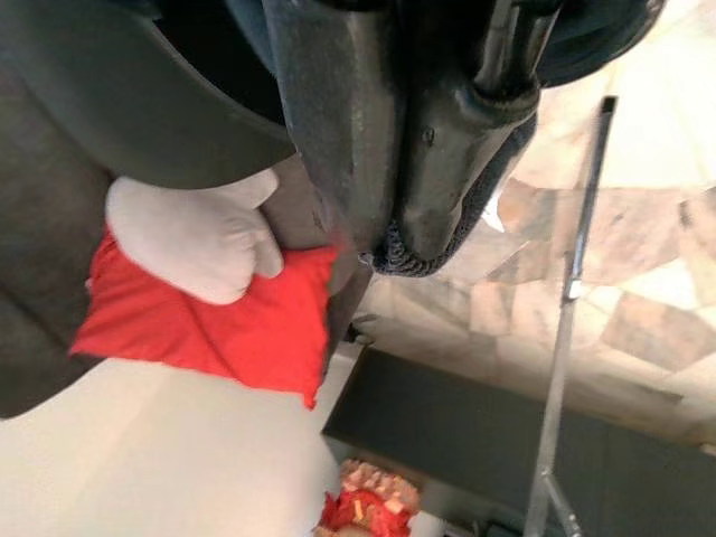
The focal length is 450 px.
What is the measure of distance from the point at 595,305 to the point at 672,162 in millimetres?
464

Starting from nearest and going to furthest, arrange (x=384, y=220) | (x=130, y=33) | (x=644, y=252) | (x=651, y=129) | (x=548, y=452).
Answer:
1. (x=384, y=220)
2. (x=130, y=33)
3. (x=548, y=452)
4. (x=651, y=129)
5. (x=644, y=252)

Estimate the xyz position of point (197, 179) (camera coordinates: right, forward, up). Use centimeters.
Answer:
(-15.0, 41.1, 8.8)

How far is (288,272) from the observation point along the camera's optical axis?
2.774 feet

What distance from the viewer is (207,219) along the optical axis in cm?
69.5

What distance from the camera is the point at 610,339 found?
1.28m

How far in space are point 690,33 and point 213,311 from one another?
95.6 centimetres

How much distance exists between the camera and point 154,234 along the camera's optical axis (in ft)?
2.28

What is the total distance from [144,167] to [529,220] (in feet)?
3.07

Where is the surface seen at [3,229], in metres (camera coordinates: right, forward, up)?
(-0.677, 0.838, 0.085)

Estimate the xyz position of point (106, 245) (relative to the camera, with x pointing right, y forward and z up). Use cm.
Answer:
(-53.3, 93.1, 6.1)

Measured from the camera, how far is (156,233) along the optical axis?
695 millimetres

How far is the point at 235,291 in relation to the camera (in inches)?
30.65

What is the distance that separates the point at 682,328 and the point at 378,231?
4.443 ft

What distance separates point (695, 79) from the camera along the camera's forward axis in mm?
746

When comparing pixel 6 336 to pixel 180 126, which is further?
pixel 6 336

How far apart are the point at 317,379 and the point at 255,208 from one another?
0.39 metres

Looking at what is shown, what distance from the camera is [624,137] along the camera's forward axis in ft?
2.82

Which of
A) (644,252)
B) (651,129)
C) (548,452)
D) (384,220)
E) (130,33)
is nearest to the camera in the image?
(384,220)

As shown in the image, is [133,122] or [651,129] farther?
[651,129]

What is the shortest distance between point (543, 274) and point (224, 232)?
2.850 ft

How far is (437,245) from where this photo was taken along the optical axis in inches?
2.97

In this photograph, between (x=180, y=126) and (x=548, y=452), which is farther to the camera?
(x=548, y=452)
